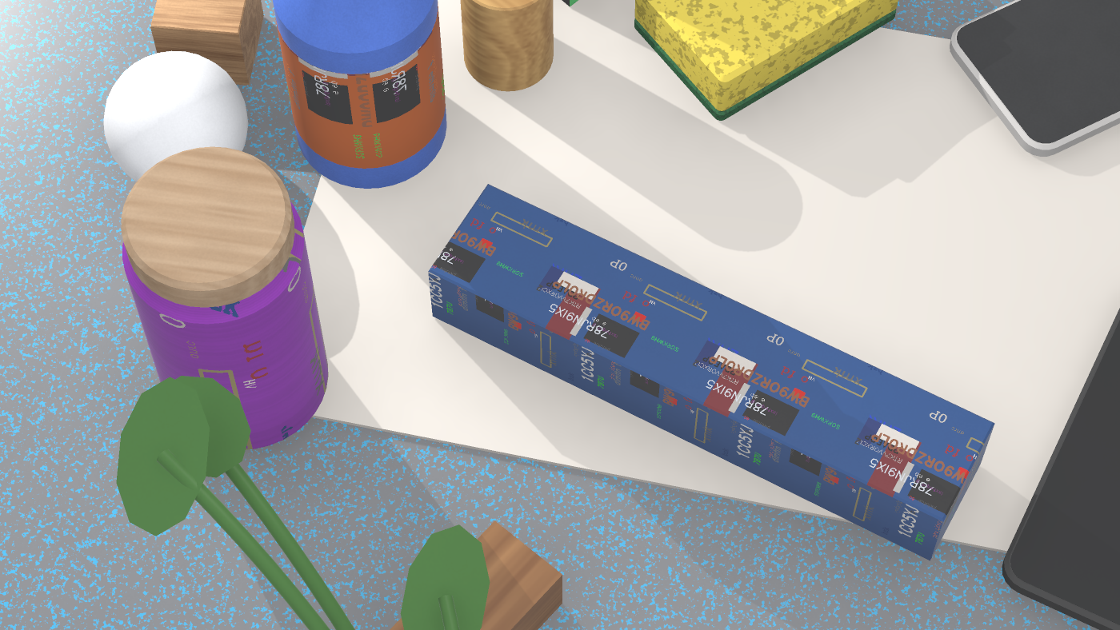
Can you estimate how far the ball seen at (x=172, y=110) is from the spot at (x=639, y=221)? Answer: 19.0 centimetres
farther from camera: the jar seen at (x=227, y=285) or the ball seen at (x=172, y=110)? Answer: the ball
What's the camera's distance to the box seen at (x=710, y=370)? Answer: 86.5 centimetres
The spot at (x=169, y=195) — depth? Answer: 80.1 centimetres
